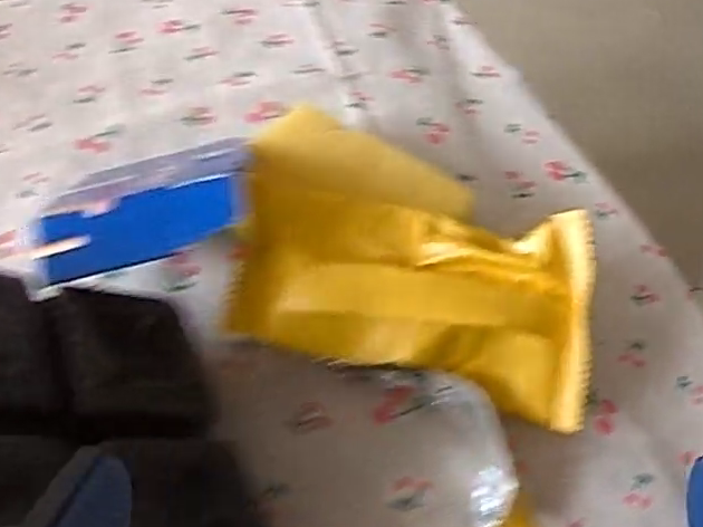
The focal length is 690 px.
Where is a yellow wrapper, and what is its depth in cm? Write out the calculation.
Pixel: (337, 276)
Edges: (236, 279), (588, 323)
Size in the image = sqrt((588 - 236)^2 + (323 - 279)^2) = 355 px
True size: about 11.9 cm
Depth = focal length * true size / size in the image = 690 * 11.9 / 355 = 23.1 cm
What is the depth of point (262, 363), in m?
0.241
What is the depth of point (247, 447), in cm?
22.3
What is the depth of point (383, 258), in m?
0.231
